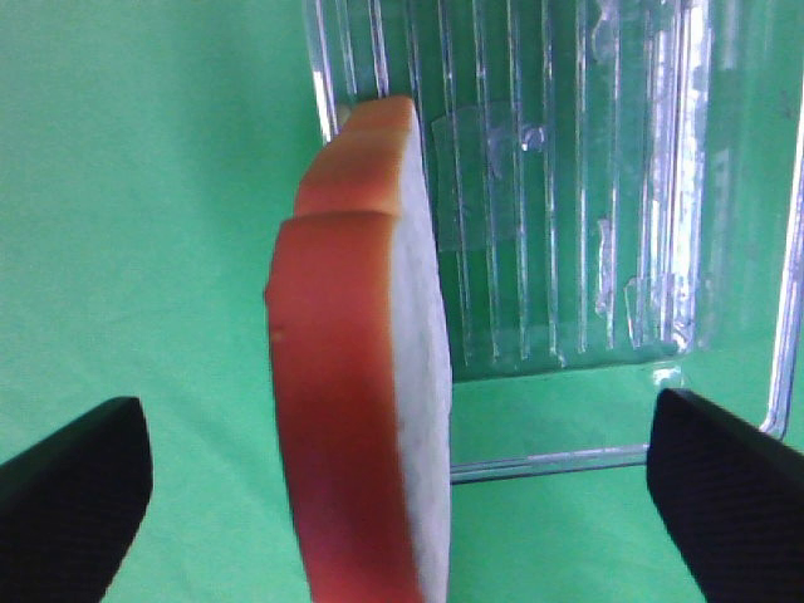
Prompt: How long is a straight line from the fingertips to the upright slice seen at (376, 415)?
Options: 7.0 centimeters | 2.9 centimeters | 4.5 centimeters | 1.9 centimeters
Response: 2.9 centimeters

